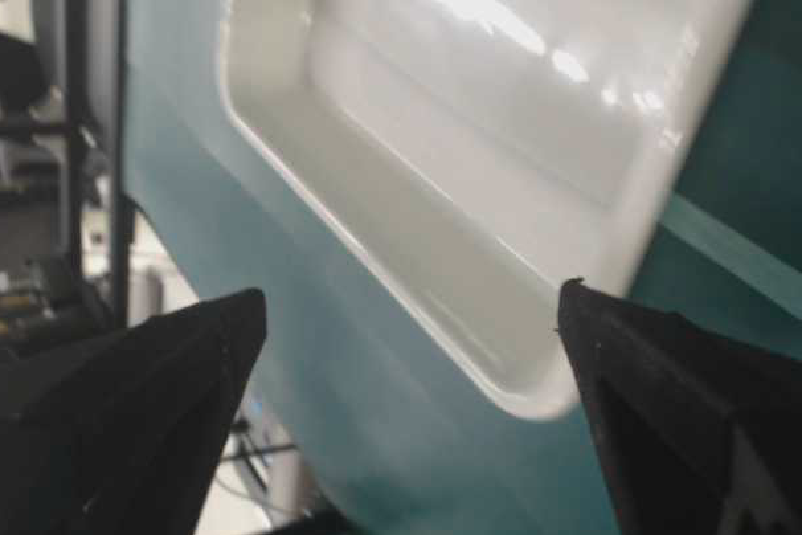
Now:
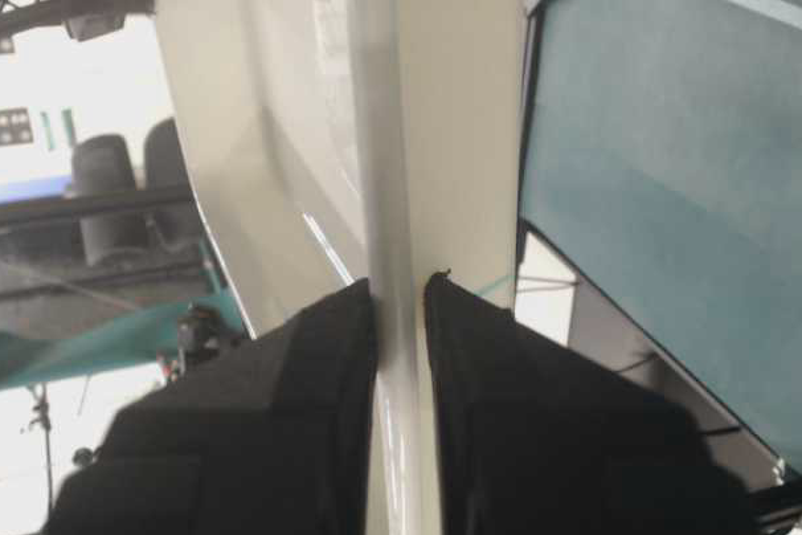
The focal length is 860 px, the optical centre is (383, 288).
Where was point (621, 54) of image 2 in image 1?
[189, 13]
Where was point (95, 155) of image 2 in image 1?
out of view
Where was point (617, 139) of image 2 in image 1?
[191, 112]
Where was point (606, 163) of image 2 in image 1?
[185, 139]
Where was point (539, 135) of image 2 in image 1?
[134, 102]
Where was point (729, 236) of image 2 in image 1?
[276, 232]
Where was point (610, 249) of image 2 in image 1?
[193, 237]
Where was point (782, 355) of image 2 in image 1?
[320, 369]
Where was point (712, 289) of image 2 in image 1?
[267, 290]
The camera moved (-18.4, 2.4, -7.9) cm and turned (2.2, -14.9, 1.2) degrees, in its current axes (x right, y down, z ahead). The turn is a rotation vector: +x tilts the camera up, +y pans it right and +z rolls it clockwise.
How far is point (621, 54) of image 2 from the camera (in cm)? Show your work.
In image 1: (189, 13)
Lens distortion: small
Without the rotation = (189, 13) rotated by (-2.2, 14.9, -1.2) degrees = (412, 57)
Shift in x = 412 − 621 = -209 px
Pixels from centre = 412 − 383 = 29 px
Depth = (focal length × move right − pixels from centre × move ahead) / shift = (860 × (-18.4) − 29 × (-7.9)) / (-209) = (-15824 − (-229.1)) / (-209) = -15594.9 / (-209) = 74.6 cm
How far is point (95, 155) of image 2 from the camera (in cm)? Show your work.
In image 1: out of view, so can't triangulate
Depth ≈ 186.3 cm
